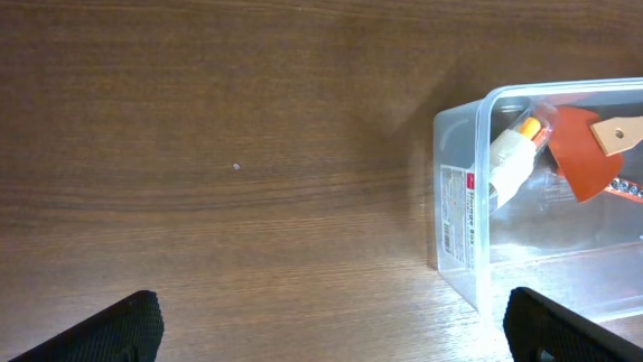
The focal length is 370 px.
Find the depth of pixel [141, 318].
8.8 cm
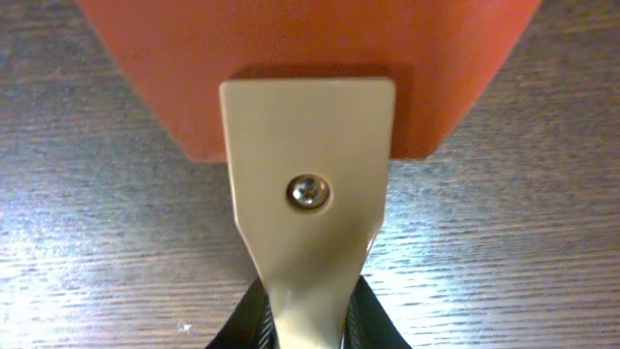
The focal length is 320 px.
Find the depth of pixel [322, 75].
6.2 cm
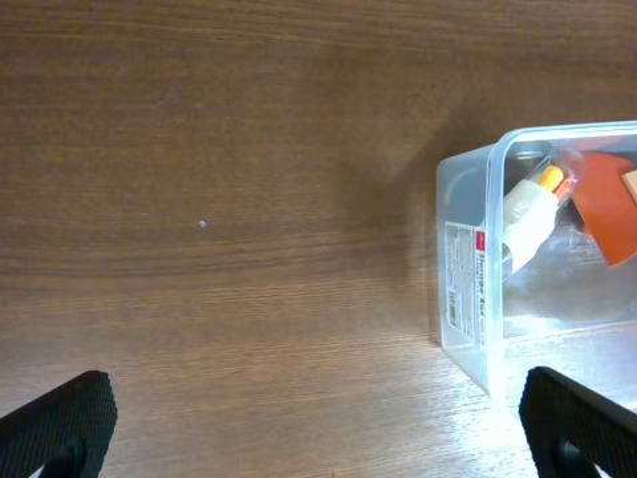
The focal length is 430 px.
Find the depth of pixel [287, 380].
34.0 cm
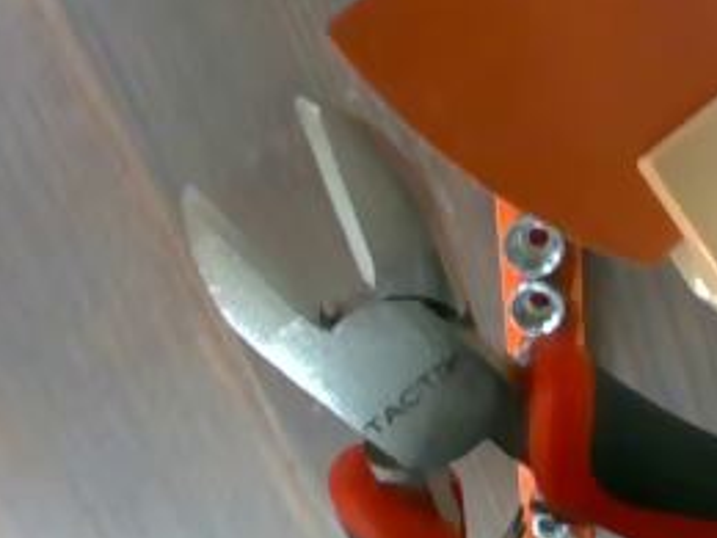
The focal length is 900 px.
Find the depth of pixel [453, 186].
20.9 cm
